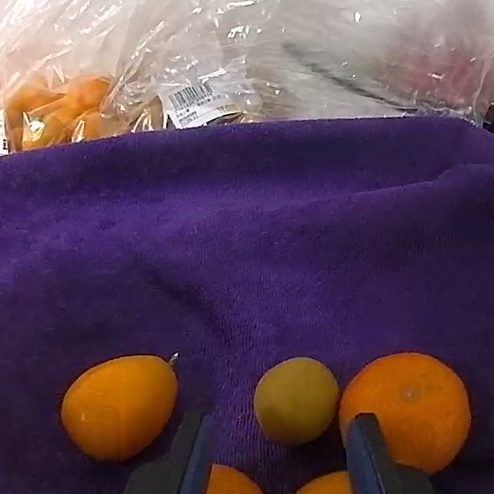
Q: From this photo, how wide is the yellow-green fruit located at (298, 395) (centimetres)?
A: 2.7 centimetres
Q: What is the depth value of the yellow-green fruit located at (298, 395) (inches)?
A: 5.6 inches
